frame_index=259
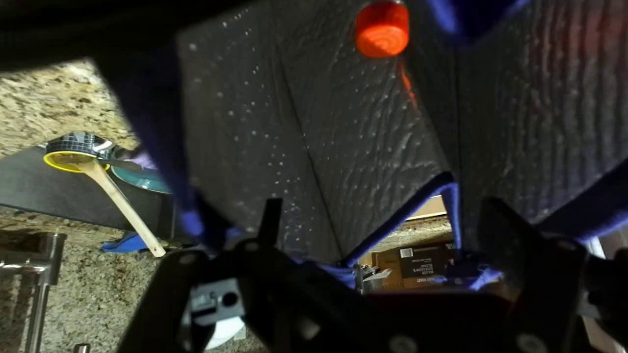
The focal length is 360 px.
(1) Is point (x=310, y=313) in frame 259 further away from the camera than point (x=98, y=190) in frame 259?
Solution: no
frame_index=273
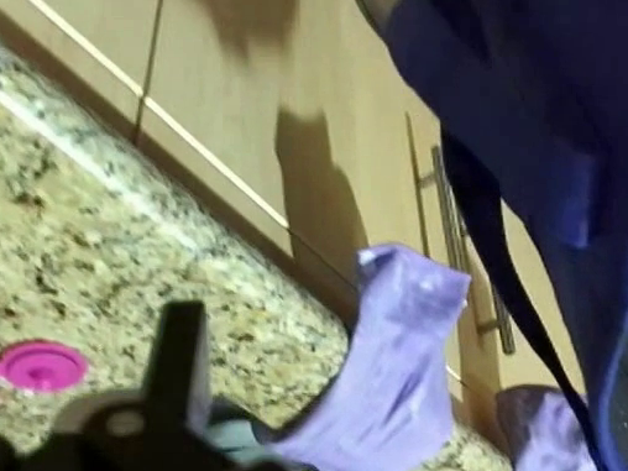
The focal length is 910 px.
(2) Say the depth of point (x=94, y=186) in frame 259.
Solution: 81.0 cm
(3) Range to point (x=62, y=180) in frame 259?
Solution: 74.6 cm
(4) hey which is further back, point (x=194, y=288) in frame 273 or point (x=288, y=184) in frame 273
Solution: point (x=288, y=184) in frame 273
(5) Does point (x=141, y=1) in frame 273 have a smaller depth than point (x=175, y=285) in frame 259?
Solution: no
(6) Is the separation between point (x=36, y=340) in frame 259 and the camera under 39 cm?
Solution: no
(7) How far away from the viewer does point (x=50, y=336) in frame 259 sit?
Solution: 78.9 cm
